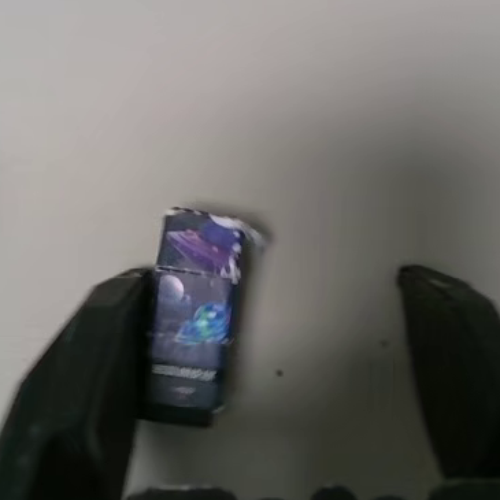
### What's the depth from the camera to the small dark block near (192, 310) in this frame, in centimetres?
Looks like 10.8 cm.

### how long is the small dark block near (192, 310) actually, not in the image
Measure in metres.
I make the small dark block near (192, 310) about 0.042 m.

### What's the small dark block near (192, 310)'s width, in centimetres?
About 1.7 cm, judging by the image.

